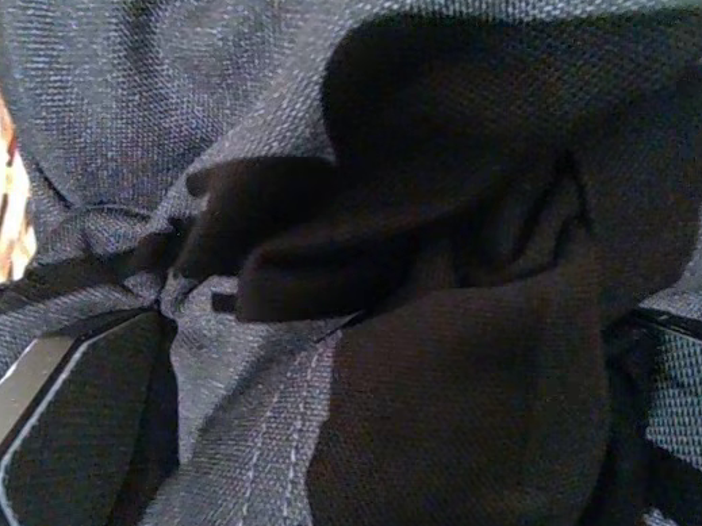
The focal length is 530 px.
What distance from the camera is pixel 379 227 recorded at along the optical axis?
8.2cm

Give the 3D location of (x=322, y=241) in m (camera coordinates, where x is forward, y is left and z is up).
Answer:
(0.083, 0.005, 0.003)

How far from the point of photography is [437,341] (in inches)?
2.93

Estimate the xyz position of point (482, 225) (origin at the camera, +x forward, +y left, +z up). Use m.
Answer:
(0.083, -0.020, 0.006)

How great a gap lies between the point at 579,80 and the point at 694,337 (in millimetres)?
47

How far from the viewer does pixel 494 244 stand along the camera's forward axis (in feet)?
0.269

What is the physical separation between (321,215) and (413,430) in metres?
0.036

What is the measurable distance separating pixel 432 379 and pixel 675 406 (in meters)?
0.047

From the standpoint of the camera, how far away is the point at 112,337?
0.281 ft

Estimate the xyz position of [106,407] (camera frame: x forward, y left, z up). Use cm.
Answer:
(8.3, 3.9, -2.3)

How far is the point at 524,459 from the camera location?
0.071 m

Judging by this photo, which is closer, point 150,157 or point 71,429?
point 71,429

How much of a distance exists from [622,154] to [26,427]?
93 mm

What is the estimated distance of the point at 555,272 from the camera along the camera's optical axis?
0.079m

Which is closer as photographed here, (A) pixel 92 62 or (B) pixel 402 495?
(B) pixel 402 495

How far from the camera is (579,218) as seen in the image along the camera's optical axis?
3.27 inches

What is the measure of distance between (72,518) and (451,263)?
0.068 metres

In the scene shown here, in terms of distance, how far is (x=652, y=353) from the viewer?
0.308 feet

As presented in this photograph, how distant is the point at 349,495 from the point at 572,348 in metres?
0.037

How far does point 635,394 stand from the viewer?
0.094m

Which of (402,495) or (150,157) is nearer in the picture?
(402,495)
